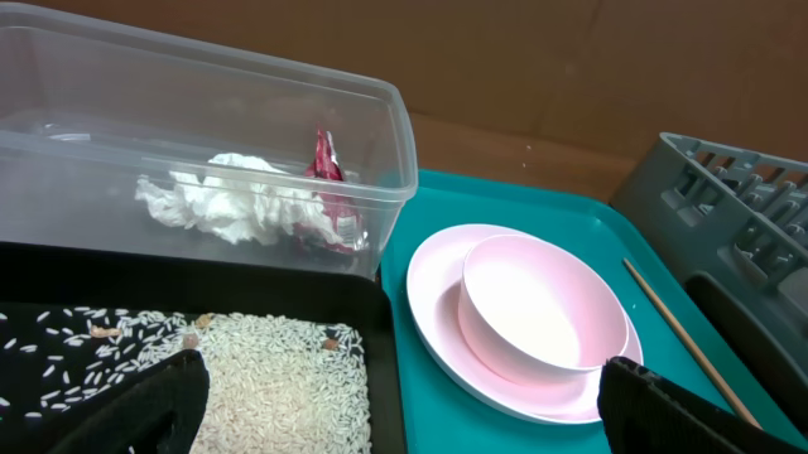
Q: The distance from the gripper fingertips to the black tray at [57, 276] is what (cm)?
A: about 24.4cm
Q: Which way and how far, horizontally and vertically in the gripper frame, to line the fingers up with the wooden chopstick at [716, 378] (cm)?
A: 25.3cm right; 18.3cm down
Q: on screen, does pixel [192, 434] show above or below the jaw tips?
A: below
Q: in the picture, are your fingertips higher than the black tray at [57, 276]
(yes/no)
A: no
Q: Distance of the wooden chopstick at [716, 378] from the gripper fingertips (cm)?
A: about 35.6cm
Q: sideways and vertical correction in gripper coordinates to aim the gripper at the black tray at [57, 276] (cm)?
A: 20.1cm left; 5.6cm down
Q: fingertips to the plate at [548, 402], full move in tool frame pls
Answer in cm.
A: 9.6cm right; 15.2cm down; 12.3cm forward
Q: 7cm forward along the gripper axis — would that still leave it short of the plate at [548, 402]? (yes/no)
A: yes
